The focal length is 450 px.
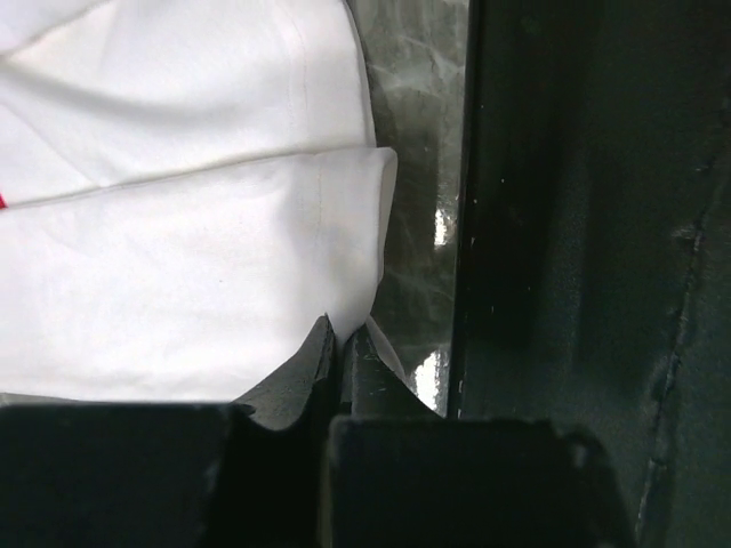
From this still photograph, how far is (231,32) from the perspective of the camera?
0.16 m

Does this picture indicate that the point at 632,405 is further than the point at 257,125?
No

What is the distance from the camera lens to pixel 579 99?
0.12m

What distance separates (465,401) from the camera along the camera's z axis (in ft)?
0.53

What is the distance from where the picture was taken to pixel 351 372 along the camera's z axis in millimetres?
98

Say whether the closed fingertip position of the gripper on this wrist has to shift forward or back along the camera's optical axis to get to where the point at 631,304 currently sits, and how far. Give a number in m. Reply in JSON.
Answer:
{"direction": "back", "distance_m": 0.019}

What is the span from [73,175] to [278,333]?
0.13m

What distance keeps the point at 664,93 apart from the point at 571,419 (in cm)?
10.0

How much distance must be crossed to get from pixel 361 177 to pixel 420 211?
0.076ft

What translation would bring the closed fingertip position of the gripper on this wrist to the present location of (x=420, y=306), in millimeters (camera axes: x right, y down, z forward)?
(26, -7, 10)

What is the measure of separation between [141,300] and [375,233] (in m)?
0.13

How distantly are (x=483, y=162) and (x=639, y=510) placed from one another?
0.12 metres

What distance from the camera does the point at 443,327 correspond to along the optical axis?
15.8 centimetres

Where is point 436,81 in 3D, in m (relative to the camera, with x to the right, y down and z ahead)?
(0.023, -0.061, 0.139)

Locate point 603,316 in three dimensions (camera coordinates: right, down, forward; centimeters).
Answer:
(7.2, 1.2, 13.4)

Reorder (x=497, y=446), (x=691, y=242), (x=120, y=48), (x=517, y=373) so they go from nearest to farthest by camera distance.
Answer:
(x=497, y=446) → (x=691, y=242) → (x=517, y=373) → (x=120, y=48)

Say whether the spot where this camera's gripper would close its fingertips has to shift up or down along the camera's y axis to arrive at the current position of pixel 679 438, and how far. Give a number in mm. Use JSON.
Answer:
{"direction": "down", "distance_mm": 32}

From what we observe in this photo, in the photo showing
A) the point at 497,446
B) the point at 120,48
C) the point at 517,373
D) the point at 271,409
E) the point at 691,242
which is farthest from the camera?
the point at 120,48

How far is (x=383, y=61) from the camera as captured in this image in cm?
14.4

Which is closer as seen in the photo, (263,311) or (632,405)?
(632,405)

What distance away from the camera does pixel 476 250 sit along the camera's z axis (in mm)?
146

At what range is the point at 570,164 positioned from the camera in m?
0.13

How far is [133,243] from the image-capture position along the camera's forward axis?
0.655 ft

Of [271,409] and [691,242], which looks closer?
[271,409]

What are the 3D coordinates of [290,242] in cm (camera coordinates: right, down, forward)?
(-2.8, -1.3, 16.9)

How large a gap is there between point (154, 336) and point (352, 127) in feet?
0.45

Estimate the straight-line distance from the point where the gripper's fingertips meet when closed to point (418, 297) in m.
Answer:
0.03
